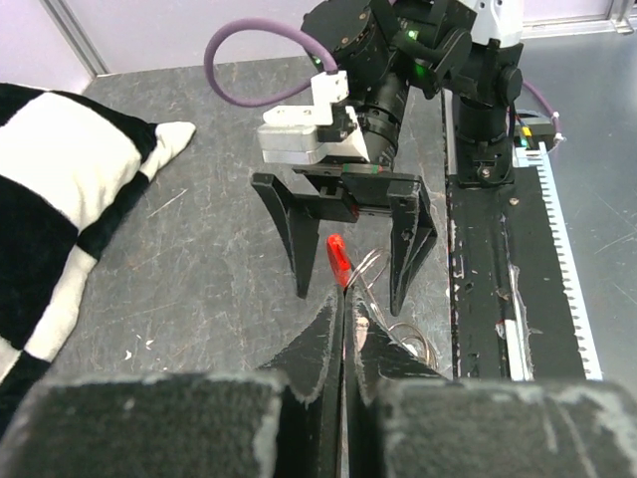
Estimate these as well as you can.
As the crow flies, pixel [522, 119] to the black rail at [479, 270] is 267 millimetres.
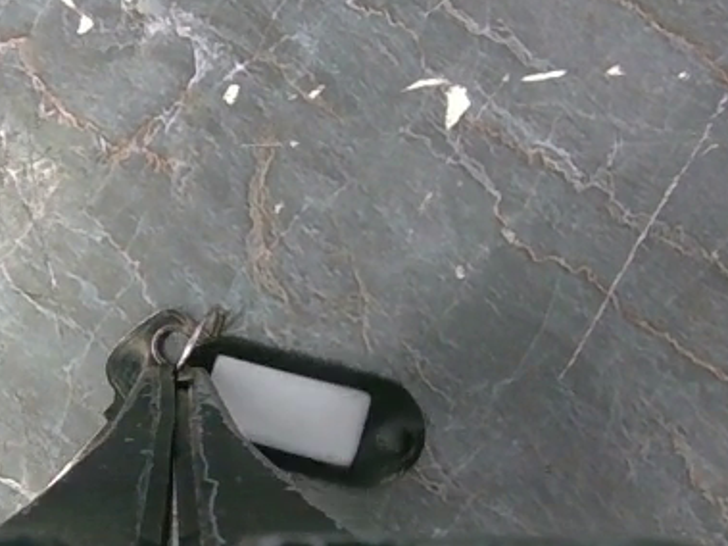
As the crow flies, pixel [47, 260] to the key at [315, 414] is 58 millimetres.
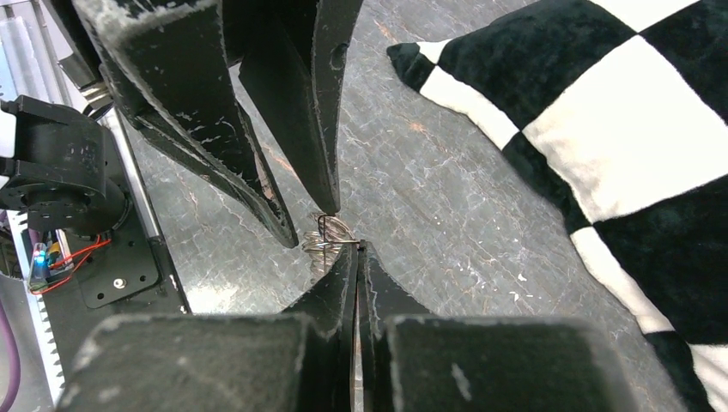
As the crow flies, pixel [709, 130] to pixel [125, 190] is 572 millimetres.
